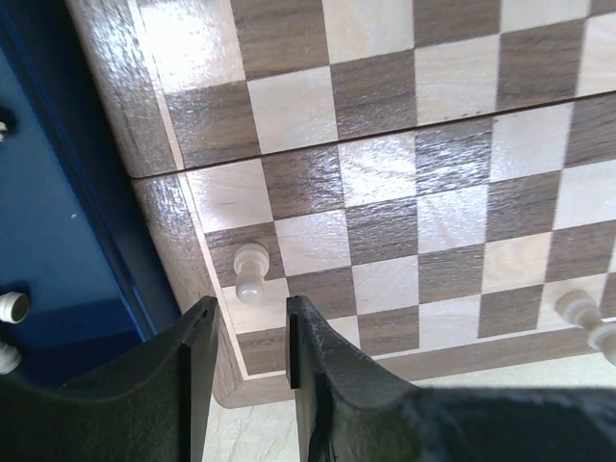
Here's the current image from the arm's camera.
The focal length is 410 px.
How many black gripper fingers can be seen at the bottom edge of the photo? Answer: There are two black gripper fingers.
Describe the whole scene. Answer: A checked wooden board with a seam across it lies on a light surface, with a few pale pieces standing on it. A blue tray holding some more small pieces sits to the left. Black gripper fingers reach in from the bottom, near one of the pale pieces.
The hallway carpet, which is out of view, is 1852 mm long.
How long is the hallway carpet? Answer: 1852 mm
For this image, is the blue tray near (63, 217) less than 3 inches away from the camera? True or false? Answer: false
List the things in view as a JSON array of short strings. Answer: ["checked wooden board", "pale game pieces", "blue tray", "black gripper fingers", "light-coloured surface"]
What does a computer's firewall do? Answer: It filters network traffic.
